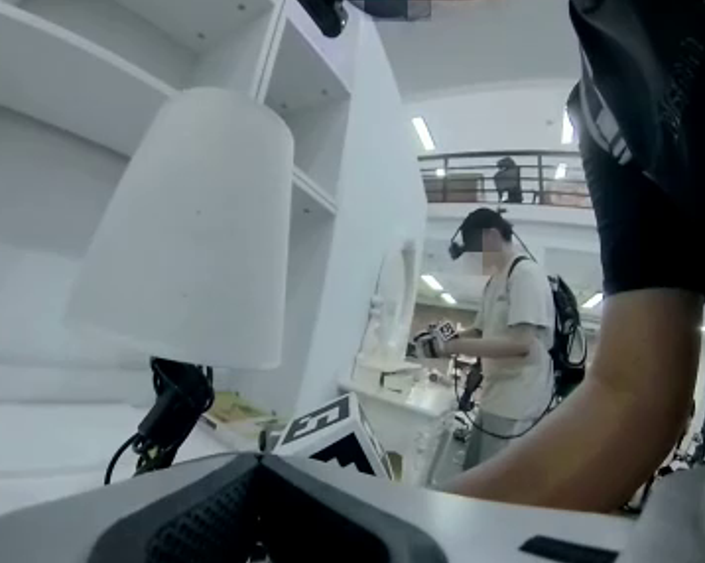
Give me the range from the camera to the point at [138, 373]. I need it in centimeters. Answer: 47.1 centimeters
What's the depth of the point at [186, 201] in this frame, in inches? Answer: 4.7 inches
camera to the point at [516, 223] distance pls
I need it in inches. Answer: 155.0 inches
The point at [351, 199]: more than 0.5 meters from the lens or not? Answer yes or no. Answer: Yes
